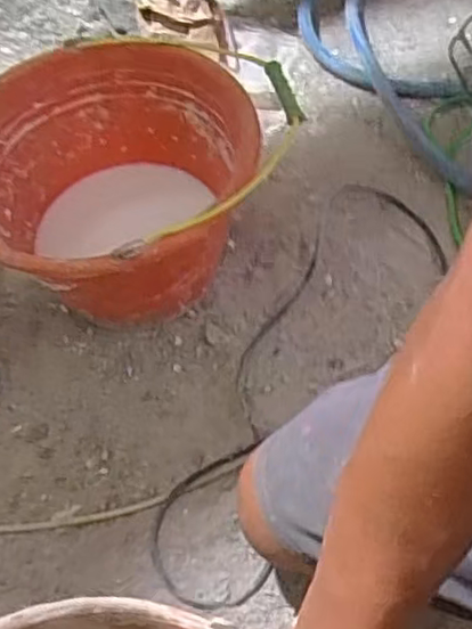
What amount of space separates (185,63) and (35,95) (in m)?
0.16

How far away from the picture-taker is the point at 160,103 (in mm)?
795

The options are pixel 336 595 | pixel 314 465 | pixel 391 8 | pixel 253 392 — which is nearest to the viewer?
pixel 336 595

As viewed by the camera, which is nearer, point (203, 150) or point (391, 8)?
point (203, 150)

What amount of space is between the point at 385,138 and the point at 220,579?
1.852 ft

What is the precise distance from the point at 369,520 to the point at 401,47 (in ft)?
2.76

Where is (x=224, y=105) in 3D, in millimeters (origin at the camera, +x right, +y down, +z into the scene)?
(-12, -205, 737)

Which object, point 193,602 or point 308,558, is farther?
point 193,602

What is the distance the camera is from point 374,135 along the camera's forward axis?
0.94 metres

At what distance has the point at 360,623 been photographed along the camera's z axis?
0.34 meters

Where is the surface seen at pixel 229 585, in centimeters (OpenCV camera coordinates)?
(-0.6, 24.4, 67.2)

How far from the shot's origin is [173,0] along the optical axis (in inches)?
37.34

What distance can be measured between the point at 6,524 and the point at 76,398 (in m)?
0.14

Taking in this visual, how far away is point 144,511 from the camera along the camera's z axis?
0.71 metres

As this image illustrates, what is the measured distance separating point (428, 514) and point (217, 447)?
44.3cm

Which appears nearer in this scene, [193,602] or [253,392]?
[193,602]

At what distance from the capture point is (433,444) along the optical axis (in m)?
0.31

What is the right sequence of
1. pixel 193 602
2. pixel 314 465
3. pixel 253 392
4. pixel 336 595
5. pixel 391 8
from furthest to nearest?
pixel 391 8
pixel 253 392
pixel 193 602
pixel 314 465
pixel 336 595

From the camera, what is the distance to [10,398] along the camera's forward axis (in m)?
0.78

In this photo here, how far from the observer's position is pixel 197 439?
74.7 centimetres

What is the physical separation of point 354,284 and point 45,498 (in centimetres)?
39.2

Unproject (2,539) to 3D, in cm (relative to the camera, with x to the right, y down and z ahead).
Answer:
(-21.9, 21.2, 70.8)

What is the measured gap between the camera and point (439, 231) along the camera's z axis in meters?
0.84
